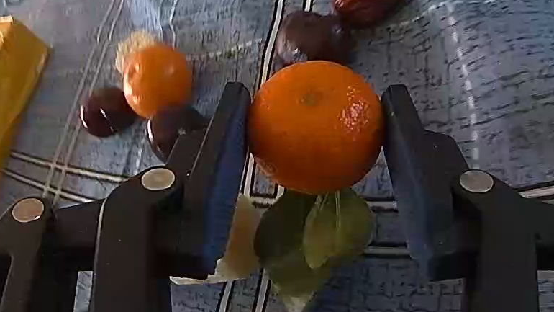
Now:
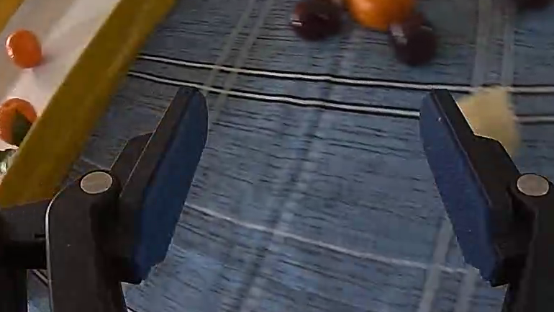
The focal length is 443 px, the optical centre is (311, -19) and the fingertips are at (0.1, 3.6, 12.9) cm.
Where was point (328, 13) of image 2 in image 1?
[110, 108]
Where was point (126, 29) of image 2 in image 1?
out of view
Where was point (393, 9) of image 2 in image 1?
[155, 102]
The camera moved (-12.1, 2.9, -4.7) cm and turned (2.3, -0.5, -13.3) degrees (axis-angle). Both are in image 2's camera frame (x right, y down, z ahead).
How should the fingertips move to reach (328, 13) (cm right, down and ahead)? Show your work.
Same point in image 1: (110, 108)
Lens distortion: too large to triangulate
Estimated depth ≈ 24.4 cm
Right of the camera = (x − centre x) × depth / focal length = (328 − 311) × 24.4 / 443 = 0.9 cm
Down from the camera = (y − centre y) × depth / focal length = (13 − (-19)) × 24.4 / 443 = 1.8 cm
Offset = (right, down, depth) − fingertips = (0.9, 1.8, 24.4) − (0.1, 3.6, 12.9) = (0.8, -1.8, 11.5) cm
Between the fingers? no
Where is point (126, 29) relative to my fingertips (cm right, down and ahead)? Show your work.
Same point in image 1: out of view, so can't triangulate
Estimated depth ≈ 28.4 cm
Right of the camera ≈ -12.7 cm
Down from the camera ≈ 3.3 cm
Offset = (right, down, depth) − fingertips = (-12.7, 3.3, 28.4) − (0.1, 3.6, 12.9) = (-12.8, -0.3, 15.5) cm
Between the fingers? no
